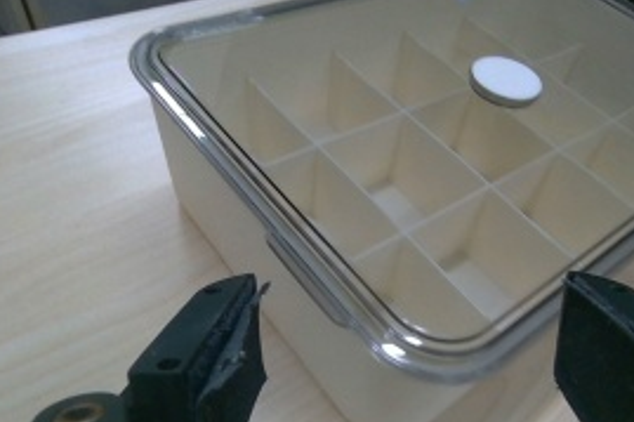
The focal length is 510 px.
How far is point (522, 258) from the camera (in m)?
0.249
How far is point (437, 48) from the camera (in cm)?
35.1
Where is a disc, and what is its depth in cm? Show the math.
Pixel: (505, 78)
Opposite edges: (471, 64), (538, 98)
Apparent span = sqrt((538 - 471)^2 + (98 - 64)^2) = 75 px
Real span: about 3.7 cm
Distance from the camera = focal length * real span / apparent span = 510 * 3.7 / 75 = 25.2 cm
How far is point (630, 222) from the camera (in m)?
0.195
